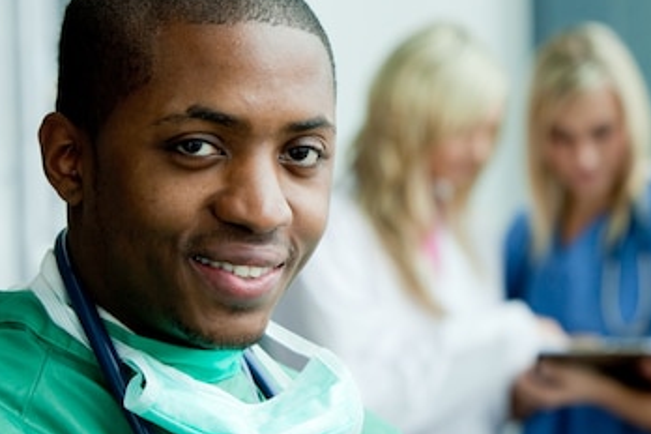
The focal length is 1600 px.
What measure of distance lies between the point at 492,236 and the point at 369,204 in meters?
0.28

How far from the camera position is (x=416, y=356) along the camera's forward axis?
2.48m

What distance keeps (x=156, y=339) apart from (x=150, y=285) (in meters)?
0.04

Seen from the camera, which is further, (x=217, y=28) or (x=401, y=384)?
(x=401, y=384)

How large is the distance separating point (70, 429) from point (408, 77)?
1694 millimetres

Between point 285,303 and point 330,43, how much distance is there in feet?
5.05

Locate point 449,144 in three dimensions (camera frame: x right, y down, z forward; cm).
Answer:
(20, -11, 253)

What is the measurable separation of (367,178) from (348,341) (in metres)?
0.28

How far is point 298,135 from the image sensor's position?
3.03 feet

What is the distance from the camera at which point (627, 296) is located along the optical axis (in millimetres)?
2575

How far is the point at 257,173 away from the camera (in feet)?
2.98

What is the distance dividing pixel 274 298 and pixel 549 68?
1804mm

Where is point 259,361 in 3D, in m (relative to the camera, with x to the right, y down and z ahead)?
(-0.04, 0.09, 1.04)

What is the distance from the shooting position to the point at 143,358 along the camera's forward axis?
3.11ft

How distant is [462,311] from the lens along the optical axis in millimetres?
2577

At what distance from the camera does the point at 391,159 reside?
2526mm

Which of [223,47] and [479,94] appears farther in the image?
[479,94]

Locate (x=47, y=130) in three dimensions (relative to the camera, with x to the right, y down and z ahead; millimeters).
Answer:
(-164, -52, 961)

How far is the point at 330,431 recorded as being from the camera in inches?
38.8

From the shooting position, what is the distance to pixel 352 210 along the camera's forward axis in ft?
8.40

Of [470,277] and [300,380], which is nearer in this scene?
[300,380]

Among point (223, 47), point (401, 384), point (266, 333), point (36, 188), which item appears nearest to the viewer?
point (223, 47)

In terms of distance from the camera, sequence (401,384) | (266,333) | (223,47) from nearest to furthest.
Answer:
(223,47) < (266,333) < (401,384)
